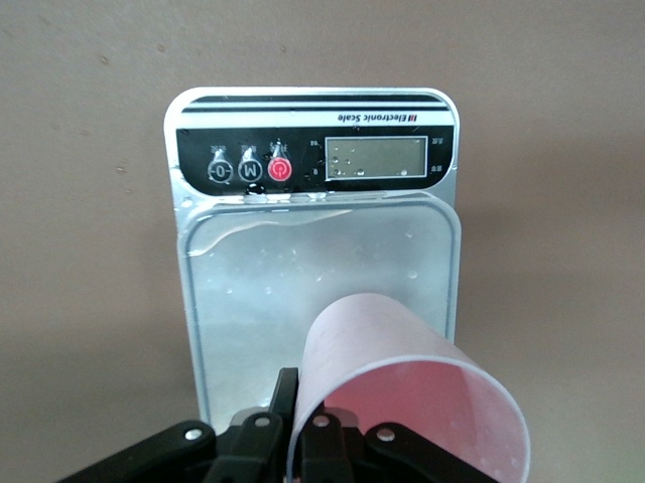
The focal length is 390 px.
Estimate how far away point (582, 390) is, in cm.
29.4
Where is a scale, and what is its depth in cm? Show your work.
Pixel: (314, 193)
Opposite edges: (180, 263), (459, 232)
Span in pixels = sqrt((459 - 180)**2 + (263 - 232)**2) = 281 px
Physical span ~ 14.2 cm
Distance from the camera = focal length * physical span / span in pixels = 390 * 14.2 / 281 = 19.7 cm
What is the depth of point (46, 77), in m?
0.185
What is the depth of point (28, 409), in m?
0.228
